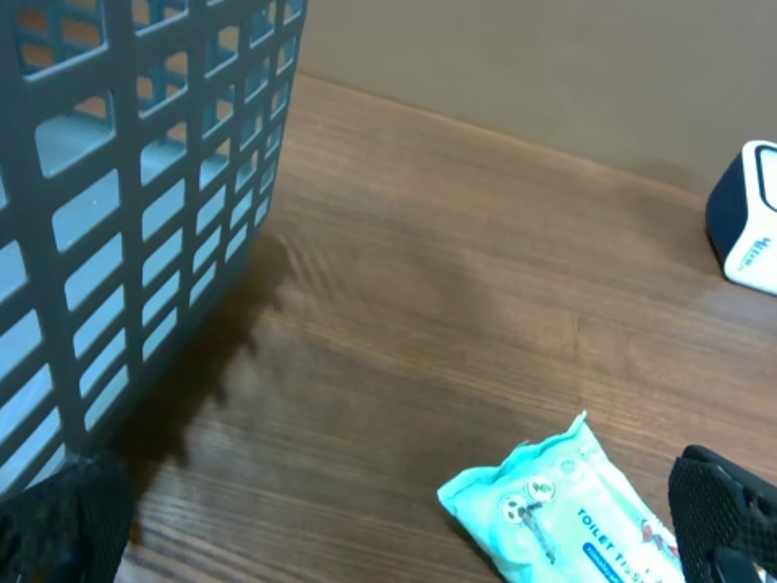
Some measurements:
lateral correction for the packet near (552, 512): Right
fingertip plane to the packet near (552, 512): 8.7 centimetres
